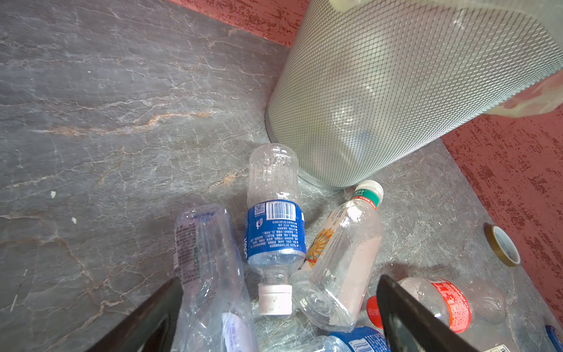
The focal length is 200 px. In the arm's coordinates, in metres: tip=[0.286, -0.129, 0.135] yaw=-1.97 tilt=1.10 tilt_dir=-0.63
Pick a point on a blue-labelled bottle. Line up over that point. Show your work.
Blue-labelled bottle: pixel (274, 242)
Going straight down, the gripper lands at: (235, 299)
Gap right in the picture ≈ 0.028 m
Gap up in the picture ≈ 0.042 m
Picture right, in the arm's axes = (cos(yaw), sin(yaw)) = (cos(-1.97), sin(-1.97)) = (-0.389, -0.921)
Picture up, in the arm's axes = (-sin(yaw), cos(yaw)) = (0.921, -0.389)
Move = gap right × picture right + gap up × picture up = 0.028 × (-0.389, -0.921) + 0.042 × (0.921, -0.389) = (0.028, -0.042) m
Goal = tip + move = (0.286, -0.129) + (0.028, -0.042) = (0.314, -0.171) m
Length of the move = √(0.028² + (-0.042)²) = 0.050 m
Lined up to begin with (within 0.02 m)? 0.050 ≥ 0.02, so no
